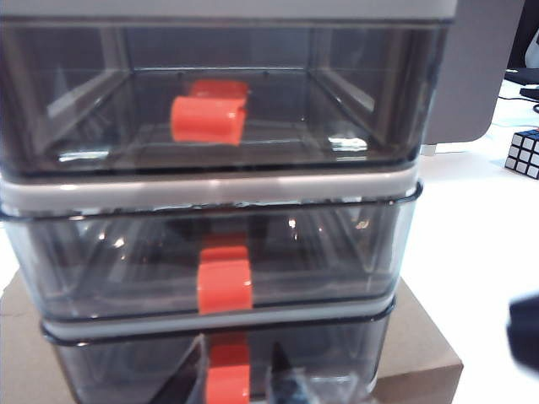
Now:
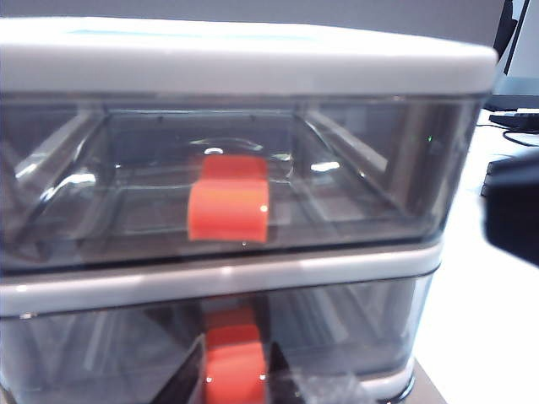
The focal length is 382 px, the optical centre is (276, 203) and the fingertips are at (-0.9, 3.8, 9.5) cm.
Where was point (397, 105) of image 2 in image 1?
[380, 31]
